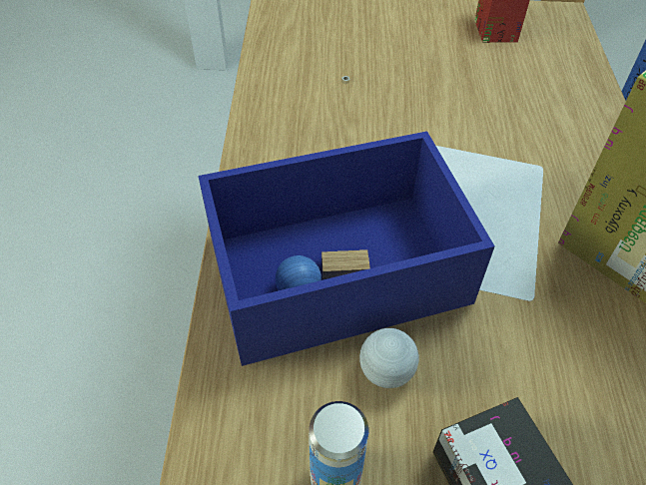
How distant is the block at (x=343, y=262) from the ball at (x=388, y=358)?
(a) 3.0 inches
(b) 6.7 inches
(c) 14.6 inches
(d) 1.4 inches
b
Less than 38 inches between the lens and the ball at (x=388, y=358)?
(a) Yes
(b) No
a
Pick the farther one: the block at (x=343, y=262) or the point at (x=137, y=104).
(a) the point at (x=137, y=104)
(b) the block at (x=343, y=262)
a
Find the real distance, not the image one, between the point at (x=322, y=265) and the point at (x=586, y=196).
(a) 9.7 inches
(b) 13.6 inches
b
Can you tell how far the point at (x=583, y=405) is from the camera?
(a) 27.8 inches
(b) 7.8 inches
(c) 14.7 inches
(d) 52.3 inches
a
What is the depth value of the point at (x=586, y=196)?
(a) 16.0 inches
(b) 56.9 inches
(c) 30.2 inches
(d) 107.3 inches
c
